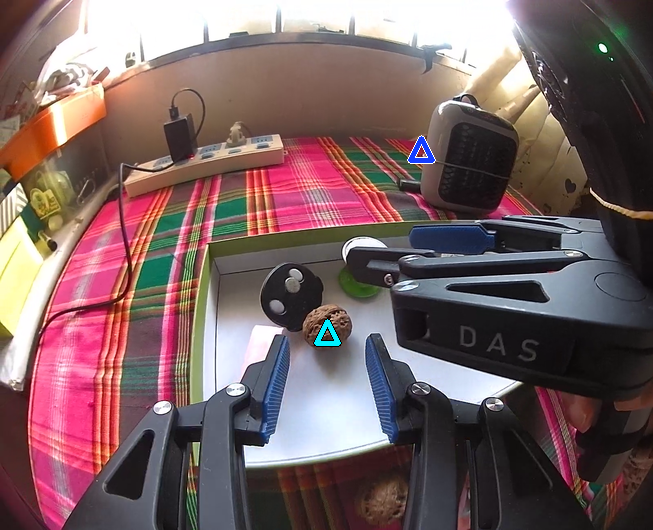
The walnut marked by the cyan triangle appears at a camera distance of 141 millimeters.
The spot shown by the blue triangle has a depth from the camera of 429 millimeters.
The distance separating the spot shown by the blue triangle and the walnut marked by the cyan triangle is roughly 447 millimeters.
